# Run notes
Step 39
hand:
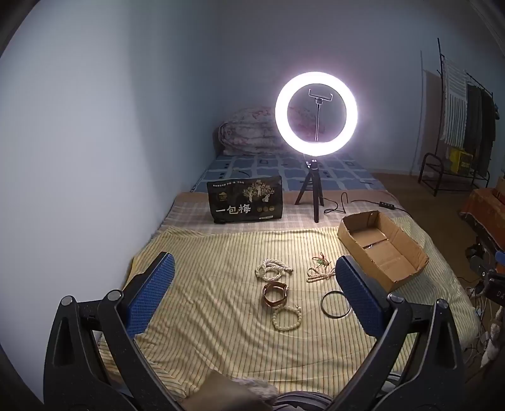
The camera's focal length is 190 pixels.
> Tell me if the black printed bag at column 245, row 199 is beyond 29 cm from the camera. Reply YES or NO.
YES
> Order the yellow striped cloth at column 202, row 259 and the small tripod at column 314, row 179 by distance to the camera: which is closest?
The yellow striped cloth
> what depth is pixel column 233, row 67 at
Around 145.5 cm
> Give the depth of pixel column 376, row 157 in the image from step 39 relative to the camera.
Around 180.7 cm
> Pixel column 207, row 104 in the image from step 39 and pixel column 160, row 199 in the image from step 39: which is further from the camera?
Pixel column 207, row 104 in the image from step 39
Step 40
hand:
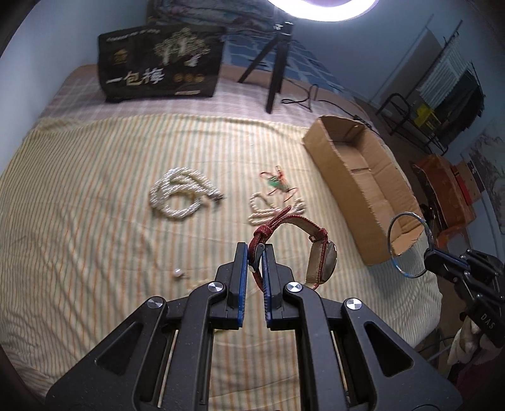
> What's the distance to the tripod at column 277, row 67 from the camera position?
Around 32.8 cm
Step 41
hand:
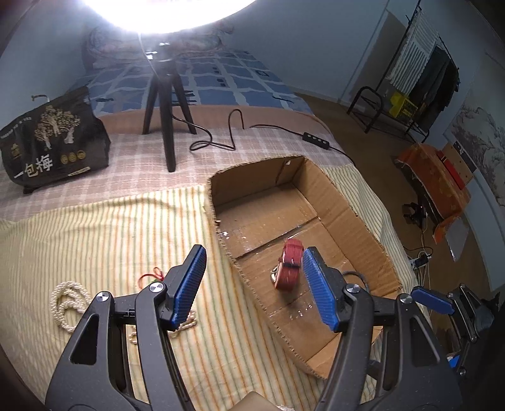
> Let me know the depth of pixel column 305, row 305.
Around 21.2 cm
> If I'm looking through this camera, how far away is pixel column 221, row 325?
Around 18.3 cm
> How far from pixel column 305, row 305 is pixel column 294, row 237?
Around 9.8 cm
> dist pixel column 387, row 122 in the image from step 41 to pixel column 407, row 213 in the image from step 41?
Around 167.4 cm
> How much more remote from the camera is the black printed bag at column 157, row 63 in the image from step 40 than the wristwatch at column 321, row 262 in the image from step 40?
Around 13.1 cm
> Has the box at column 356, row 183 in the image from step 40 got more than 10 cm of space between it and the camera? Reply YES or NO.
YES
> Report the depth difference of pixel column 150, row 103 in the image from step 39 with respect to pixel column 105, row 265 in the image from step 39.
Around 18.3 cm
